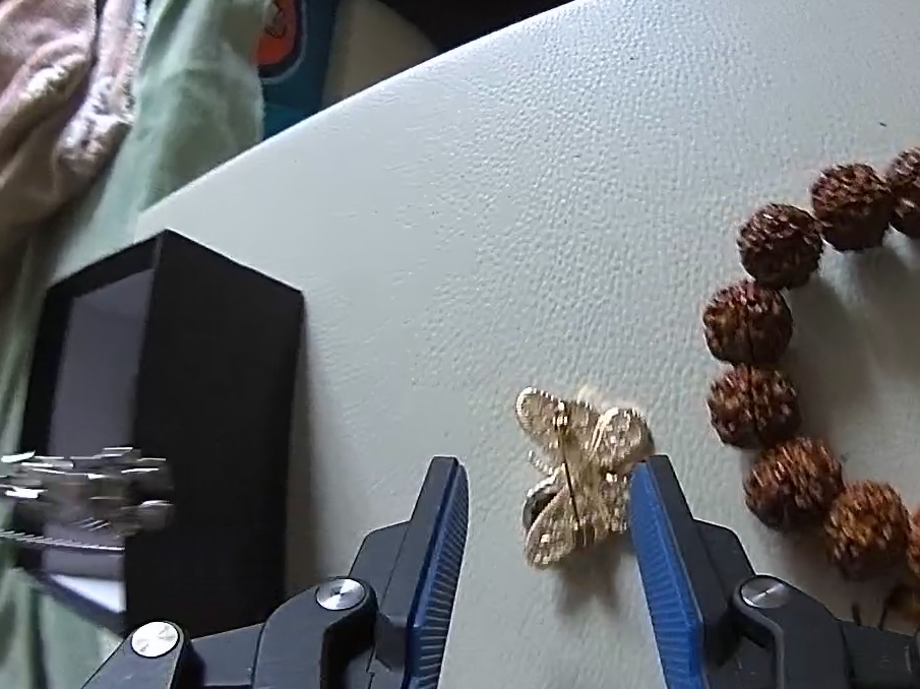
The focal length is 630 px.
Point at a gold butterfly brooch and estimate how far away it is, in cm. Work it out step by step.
Location: (579, 490)
Edge pixels: (582, 397), (592, 546)
Size in the image = sqrt((592 - 582)**2 + (546 - 397)**2) = 149 px
Actual size ~ 3.5 cm
Depth = focal length * actual size / size in the image = 630 * 3.5 / 149 = 14.8 cm
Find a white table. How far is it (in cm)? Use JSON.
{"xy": [532, 147], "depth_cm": 17.6}
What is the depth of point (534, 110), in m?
0.18
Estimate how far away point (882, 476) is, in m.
0.11
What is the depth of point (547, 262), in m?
0.16
